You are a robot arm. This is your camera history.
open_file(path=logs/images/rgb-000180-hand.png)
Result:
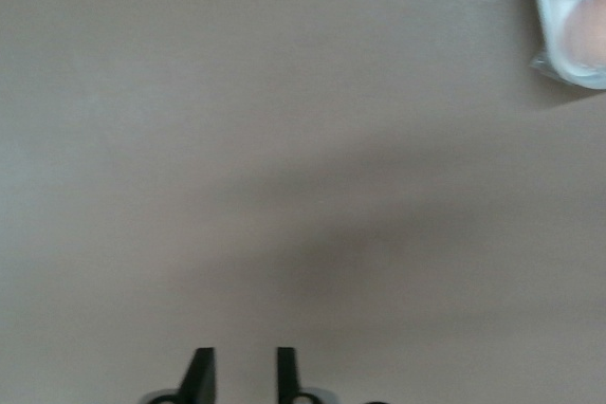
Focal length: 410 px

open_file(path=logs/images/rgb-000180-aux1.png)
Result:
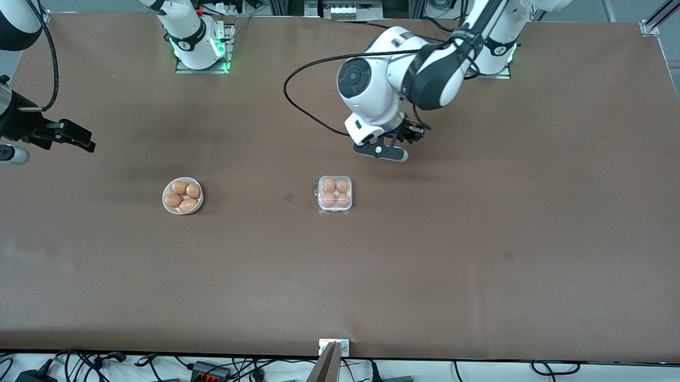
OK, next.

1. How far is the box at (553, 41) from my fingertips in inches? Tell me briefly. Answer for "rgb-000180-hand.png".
About 10.0 inches straight-line.
